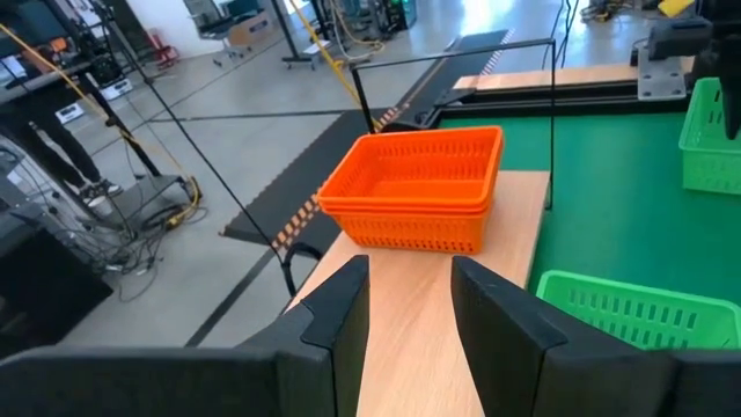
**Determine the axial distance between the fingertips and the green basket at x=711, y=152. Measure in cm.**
24.0 centimeters

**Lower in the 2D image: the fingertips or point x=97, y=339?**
point x=97, y=339

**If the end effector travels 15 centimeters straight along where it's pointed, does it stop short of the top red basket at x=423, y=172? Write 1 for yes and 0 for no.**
1

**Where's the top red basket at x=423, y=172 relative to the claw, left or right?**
right

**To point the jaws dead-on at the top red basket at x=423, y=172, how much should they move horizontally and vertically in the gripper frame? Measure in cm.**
right 4.5 centimeters and down 4.7 centimeters

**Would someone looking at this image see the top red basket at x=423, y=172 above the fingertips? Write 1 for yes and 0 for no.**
1

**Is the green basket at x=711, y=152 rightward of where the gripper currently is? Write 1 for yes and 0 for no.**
1

